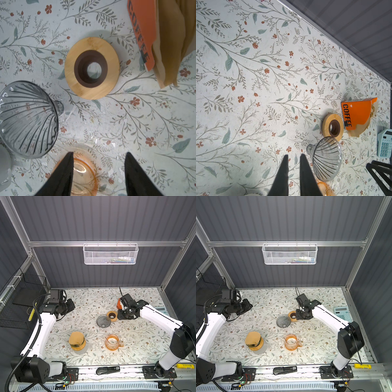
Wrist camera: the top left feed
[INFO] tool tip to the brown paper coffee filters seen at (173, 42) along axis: 6 cm
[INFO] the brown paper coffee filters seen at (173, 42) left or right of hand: Right
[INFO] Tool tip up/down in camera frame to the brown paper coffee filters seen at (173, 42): Up
